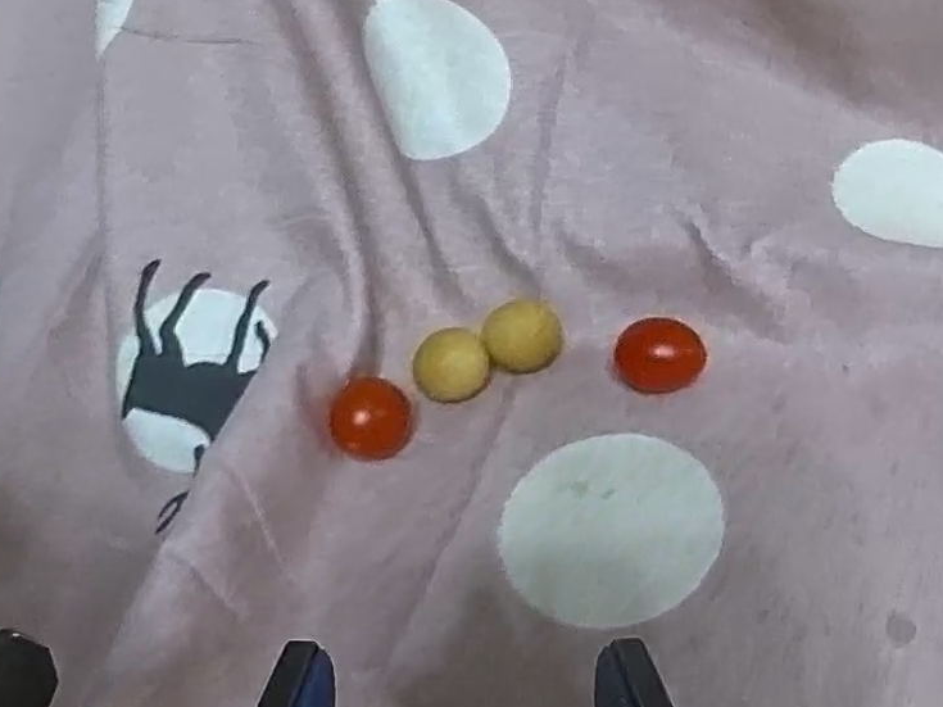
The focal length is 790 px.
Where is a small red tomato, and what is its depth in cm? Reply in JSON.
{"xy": [663, 356], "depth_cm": 25.5}
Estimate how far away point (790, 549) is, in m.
0.215
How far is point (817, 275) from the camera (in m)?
0.249
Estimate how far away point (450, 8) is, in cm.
27.6
